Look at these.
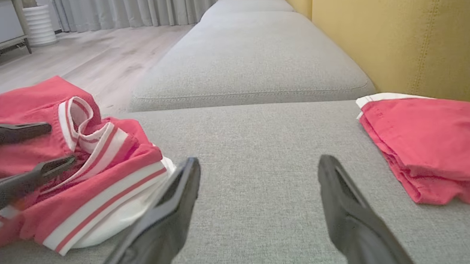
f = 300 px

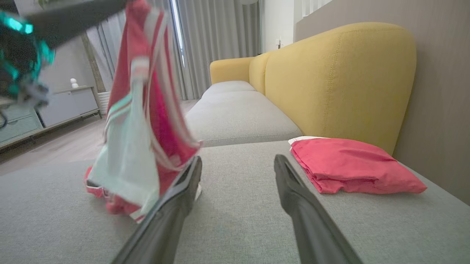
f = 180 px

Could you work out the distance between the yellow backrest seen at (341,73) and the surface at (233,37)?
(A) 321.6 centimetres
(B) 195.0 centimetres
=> A
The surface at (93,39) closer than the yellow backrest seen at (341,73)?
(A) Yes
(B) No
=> B
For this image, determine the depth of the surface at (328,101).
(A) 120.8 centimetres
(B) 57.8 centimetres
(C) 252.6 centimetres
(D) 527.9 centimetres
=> B
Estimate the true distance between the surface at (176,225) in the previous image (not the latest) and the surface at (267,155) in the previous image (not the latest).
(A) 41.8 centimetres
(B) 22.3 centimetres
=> B
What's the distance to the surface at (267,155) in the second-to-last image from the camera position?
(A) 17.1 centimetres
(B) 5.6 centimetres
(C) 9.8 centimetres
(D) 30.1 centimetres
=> D
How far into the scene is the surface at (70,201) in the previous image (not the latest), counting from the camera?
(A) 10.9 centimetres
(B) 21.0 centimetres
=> B
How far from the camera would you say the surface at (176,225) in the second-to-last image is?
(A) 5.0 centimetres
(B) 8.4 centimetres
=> B
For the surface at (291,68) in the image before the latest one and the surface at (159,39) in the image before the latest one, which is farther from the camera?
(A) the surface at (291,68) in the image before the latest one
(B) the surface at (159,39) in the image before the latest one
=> B
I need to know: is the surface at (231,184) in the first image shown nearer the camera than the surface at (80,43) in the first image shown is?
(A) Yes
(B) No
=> A
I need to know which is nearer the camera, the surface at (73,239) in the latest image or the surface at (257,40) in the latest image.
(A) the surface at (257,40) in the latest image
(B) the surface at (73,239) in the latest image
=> B
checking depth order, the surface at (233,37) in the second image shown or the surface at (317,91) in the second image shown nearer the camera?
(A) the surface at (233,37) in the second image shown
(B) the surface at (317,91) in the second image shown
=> B
